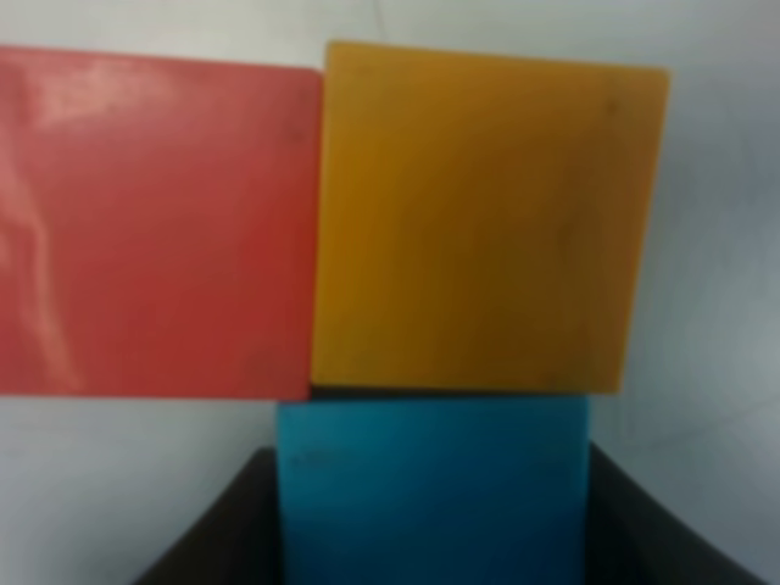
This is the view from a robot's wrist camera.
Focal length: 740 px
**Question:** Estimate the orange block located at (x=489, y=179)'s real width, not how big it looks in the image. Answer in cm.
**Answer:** 3.9 cm

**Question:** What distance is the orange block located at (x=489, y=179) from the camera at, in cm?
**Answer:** 8.7 cm

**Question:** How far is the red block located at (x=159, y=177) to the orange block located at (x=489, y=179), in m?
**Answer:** 0.039 m

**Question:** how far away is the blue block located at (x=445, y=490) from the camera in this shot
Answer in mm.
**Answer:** 101 mm

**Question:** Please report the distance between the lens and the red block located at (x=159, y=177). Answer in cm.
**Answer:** 8.7 cm

